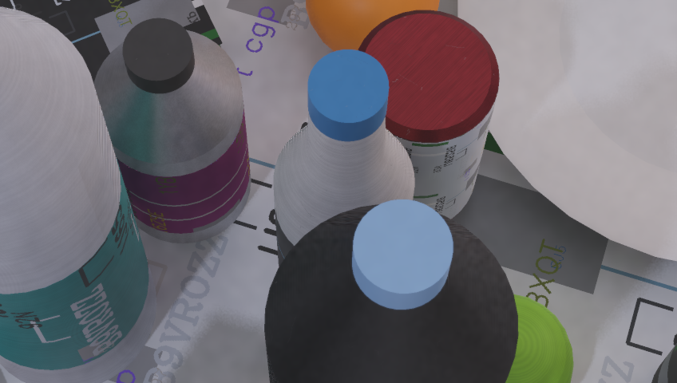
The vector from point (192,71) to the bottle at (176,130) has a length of twenty-nine millimetres.
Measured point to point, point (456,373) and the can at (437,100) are two hundred nine millimetres apart.
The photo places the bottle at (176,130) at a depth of six hundred ninety-two millimetres.
